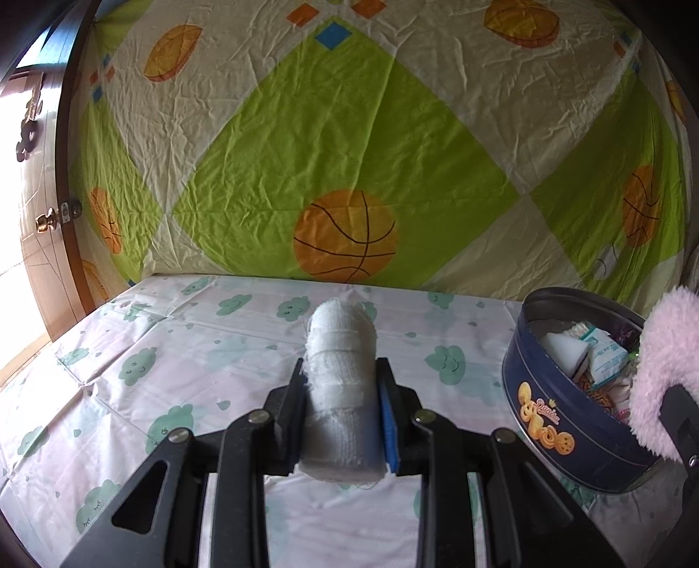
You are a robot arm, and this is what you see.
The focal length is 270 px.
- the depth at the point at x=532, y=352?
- 171 mm
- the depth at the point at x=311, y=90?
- 264 mm
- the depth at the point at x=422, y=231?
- 341 mm
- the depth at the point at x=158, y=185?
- 360 mm
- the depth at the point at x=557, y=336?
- 189 mm
